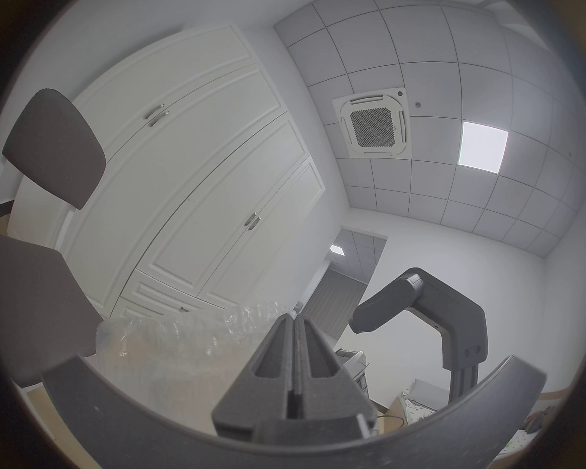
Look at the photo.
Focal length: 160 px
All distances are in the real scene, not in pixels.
Q1. What's the length of the vector from pixel (181, 168) to pixel (172, 259)?
A1. 0.465 metres

Q2. how far away is pixel (254, 223) from the camera in this shot
A2. 1.018 metres

Q3. Next: pixel (383, 205) or pixel (172, 259), which is closer to the camera?
A3. pixel (172, 259)

Q4. Distance of pixel (279, 222) from the lens?
A4. 1.171 metres

Q5. Seen from the camera, which is farther off, pixel (181, 168) or pixel (259, 149)?
A5. pixel (259, 149)

Q6. Let me know the depth of pixel (425, 288).
A6. 0.164 metres

Q7. How far would I have to move to get from pixel (259, 149) to pixel (254, 223) in a straight line?
A7. 0.471 metres

Q8. Pixel (279, 222) is how far from pixel (425, 288)?
A8. 1.056 metres

